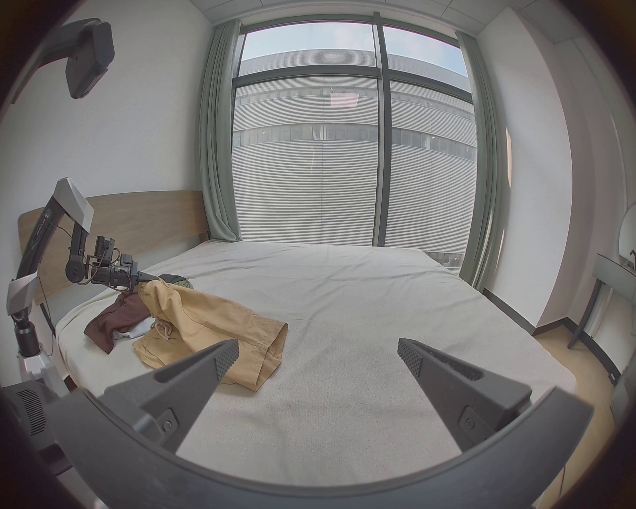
Give me the range from the camera to the spot at pixel (x=349, y=344). Answer in meters. Seen from the camera, the spot at pixel (x=349, y=344) lies at a depth of 0.43 meters.
Calculate the distance from the spot at pixel (x=448, y=299) to the spot at pixel (x=275, y=104). Answer in meters. The spot at pixel (x=448, y=299) and the spot at pixel (x=275, y=104) are 1.98 meters apart.
What depth would a depth sensor at the camera report for the spot at pixel (x=275, y=104) (meters)? Relative to the camera, the spot at pixel (x=275, y=104) sits at a depth of 1.27 meters.
